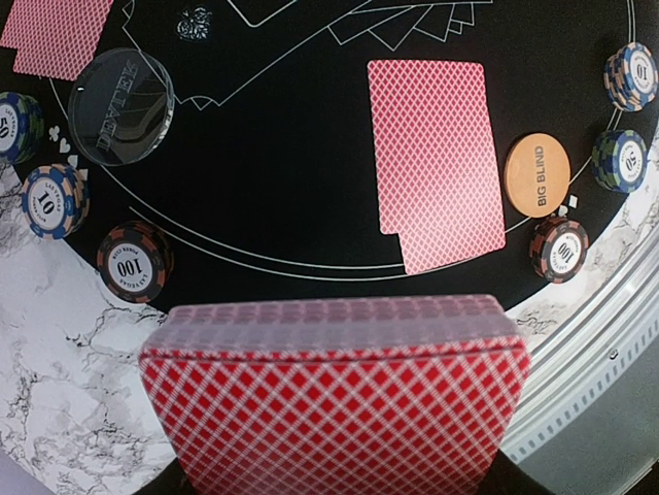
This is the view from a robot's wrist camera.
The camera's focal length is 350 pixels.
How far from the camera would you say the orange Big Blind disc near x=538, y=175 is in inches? 6.8 inches.
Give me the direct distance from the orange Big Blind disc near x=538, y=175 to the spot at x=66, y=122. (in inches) 10.4 inches.
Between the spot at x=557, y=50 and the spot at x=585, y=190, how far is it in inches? 3.5 inches.
